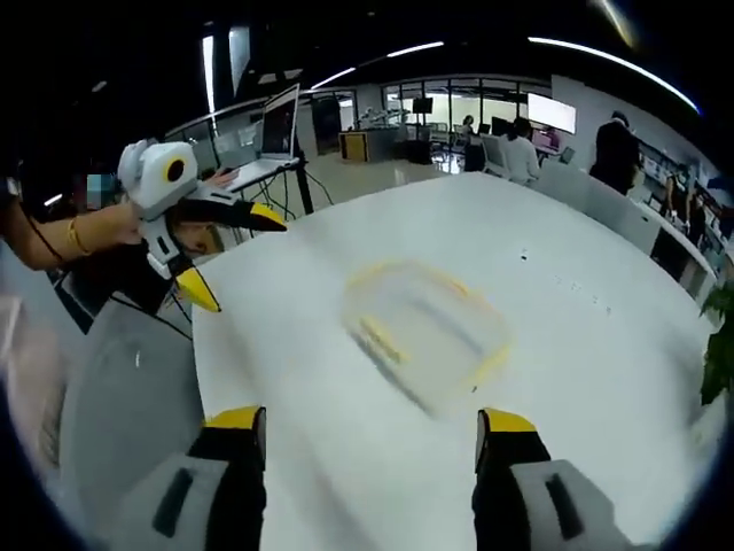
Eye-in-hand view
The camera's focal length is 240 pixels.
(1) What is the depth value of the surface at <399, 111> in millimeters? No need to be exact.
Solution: 3761
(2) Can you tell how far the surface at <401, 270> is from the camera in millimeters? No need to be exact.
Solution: 402
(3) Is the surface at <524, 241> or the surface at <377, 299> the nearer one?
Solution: surface at <377, 299>
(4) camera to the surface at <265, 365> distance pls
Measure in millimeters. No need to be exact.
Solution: 281
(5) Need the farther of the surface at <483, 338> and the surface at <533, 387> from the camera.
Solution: surface at <483, 338>
